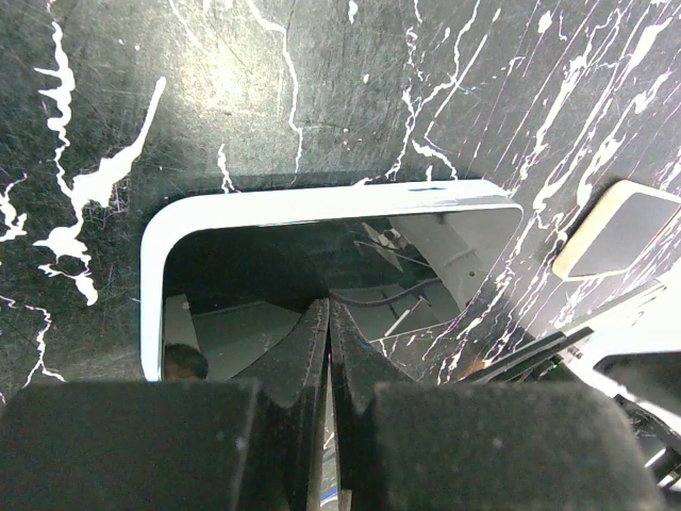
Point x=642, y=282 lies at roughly 508 mm from the camera.
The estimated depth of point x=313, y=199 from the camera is 127 mm.
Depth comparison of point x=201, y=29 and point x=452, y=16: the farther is point x=452, y=16.
